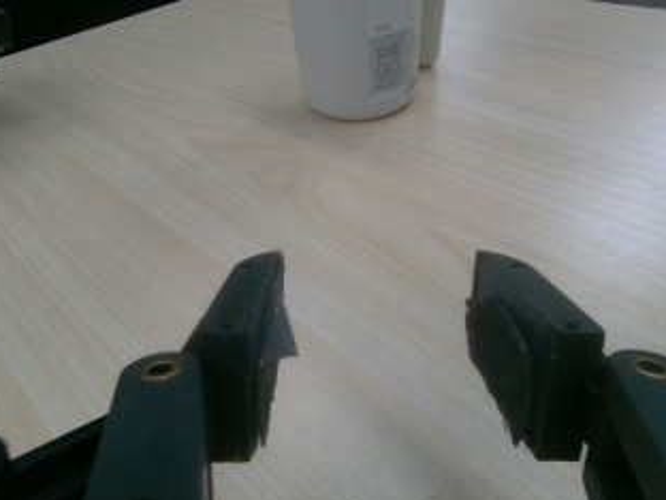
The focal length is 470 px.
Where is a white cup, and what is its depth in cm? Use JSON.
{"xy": [355, 35], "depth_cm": 23.1}
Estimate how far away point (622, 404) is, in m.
0.061
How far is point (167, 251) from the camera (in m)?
0.202
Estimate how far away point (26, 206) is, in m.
0.237
